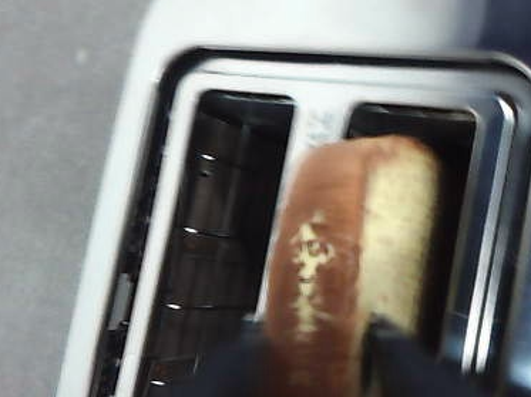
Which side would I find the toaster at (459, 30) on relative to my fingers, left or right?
Pretty sure it's right.
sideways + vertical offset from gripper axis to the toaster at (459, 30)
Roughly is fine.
The gripper should go 4 cm right and 6 cm up.
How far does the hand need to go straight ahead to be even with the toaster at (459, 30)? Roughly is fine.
That'd be 6 cm.
